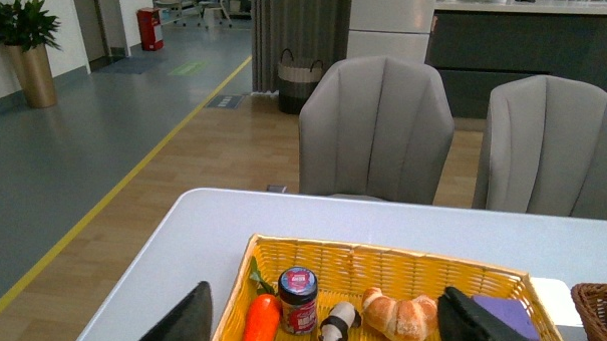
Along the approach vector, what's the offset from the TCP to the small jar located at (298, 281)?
~29.1 centimetres
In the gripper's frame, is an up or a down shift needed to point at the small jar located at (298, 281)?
down
